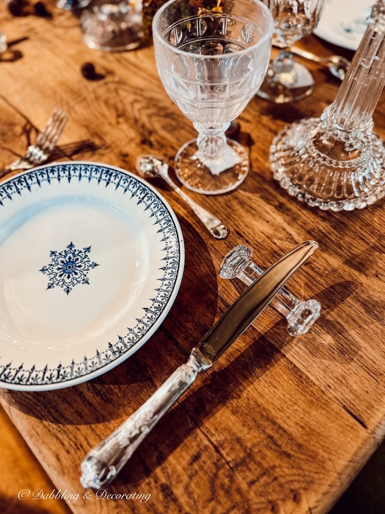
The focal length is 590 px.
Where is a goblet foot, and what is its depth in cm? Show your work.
Pixel: (211, 174)
Edges: (175, 169), (248, 167)
Size in pixels = √((248 − 175)² + (169 − 167)²) = 73 px
Physical size ≈ 6.7 cm
Distance from the camera = focal length × physical size ÷ size in pixels = 590 × 6.7 ÷ 73 = 54.2 cm
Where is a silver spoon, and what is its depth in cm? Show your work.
Pixel: (163, 172)
Edges: (141, 156), (226, 236)
Size in pixels = √((226 − 141)² + (236 − 156)²) = 117 px
Physical size ≈ 10.5 cm
Distance from the camera = focal length × physical size ÷ size in pixels = 590 × 10.5 ÷ 117 = 52.9 cm
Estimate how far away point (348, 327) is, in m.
0.45
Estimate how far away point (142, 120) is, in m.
0.59
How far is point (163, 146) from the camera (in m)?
0.57
